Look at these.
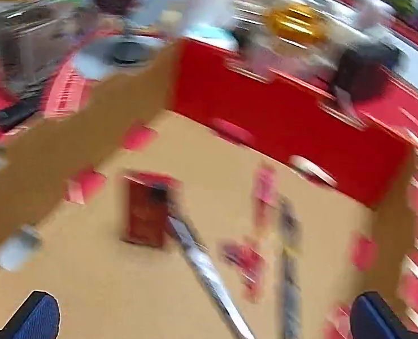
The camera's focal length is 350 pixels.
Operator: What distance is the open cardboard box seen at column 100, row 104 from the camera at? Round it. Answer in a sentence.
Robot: Looking through the camera, the open cardboard box seen at column 100, row 104 is about 25 centimeters away.
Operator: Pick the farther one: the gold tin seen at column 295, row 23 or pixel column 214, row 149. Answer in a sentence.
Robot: Between the gold tin seen at column 295, row 23 and pixel column 214, row 149, the more distant from the lens is the gold tin seen at column 295, row 23.
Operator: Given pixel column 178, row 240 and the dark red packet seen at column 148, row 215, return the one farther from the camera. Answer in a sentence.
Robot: Of pixel column 178, row 240 and the dark red packet seen at column 148, row 215, the one with the larger depth is pixel column 178, row 240.
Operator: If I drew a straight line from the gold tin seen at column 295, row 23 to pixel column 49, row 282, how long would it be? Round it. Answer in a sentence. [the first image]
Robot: The distance from the gold tin seen at column 295, row 23 to pixel column 49, row 282 is 39 centimeters.
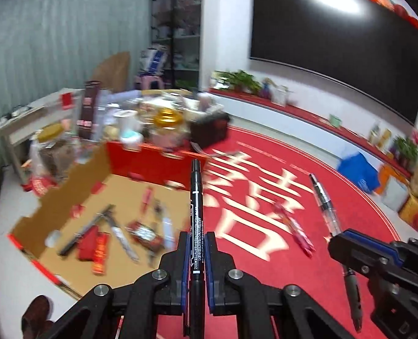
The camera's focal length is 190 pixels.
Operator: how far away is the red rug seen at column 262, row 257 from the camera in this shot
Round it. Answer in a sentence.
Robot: The red rug seen at column 262, row 257 lies at roughly 27 centimeters from the camera.
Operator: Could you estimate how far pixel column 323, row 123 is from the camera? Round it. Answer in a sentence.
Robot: The scene depth at pixel column 323, row 123 is 146 centimeters.
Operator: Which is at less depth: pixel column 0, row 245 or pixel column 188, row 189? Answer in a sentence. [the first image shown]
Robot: Between pixel column 0, row 245 and pixel column 188, row 189, the one that comes first in depth is pixel column 0, row 245.
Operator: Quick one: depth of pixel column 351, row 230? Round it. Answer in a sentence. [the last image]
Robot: Measured from the camera, pixel column 351, row 230 is 11 centimeters away.
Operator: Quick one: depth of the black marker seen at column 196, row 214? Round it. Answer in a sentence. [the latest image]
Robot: Seen from the camera, the black marker seen at column 196, row 214 lies at a depth of 13 centimeters.
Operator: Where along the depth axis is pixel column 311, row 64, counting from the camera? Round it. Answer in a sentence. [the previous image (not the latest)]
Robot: Pixel column 311, row 64 sits 43 centimeters from the camera.
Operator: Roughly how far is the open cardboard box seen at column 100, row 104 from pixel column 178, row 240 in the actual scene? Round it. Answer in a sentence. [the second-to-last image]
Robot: From the open cardboard box seen at column 100, row 104 to pixel column 178, row 240 it is 12 centimeters.
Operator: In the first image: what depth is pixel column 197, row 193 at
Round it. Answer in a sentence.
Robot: The picture puts pixel column 197, row 193 at a depth of 30 centimeters.
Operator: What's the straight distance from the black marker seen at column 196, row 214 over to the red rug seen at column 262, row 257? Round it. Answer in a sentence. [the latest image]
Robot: The Euclidean distance from the black marker seen at column 196, row 214 to the red rug seen at column 262, row 257 measures 20 centimeters.
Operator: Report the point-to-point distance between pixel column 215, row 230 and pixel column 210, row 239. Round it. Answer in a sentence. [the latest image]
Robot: The distance of pixel column 215, row 230 from pixel column 210, row 239 is about 21 centimeters.
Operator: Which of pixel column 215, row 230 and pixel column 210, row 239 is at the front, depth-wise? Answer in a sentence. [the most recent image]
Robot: Comparing pixel column 215, row 230 with pixel column 210, row 239, the nearer to the camera is pixel column 210, row 239.
